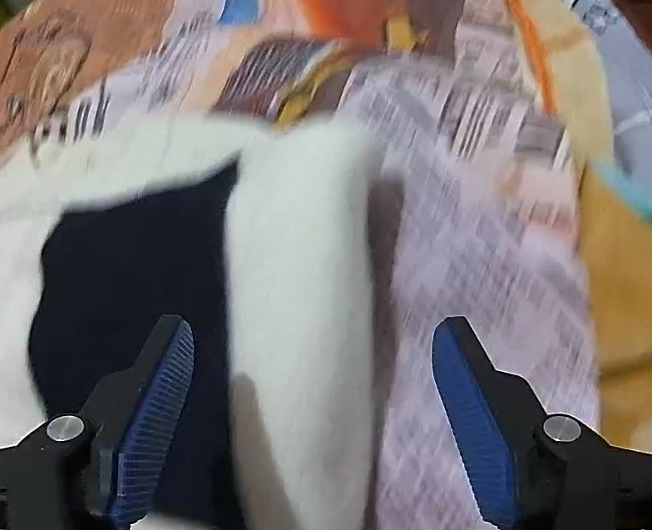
What's farther from the viewpoint: the sweater near (123, 285) or the surface at (614, 57)? -> The surface at (614, 57) is the farther one.
I'd like to know the distance between the sweater near (123, 285) and the spot near (491, 234). I need it in centimeters. -> About 13.4 cm, straight-line.
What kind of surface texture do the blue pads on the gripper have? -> Fine raised ridges
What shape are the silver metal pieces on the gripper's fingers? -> They are round, like small flat discs.
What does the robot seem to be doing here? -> Folding or handling a garment
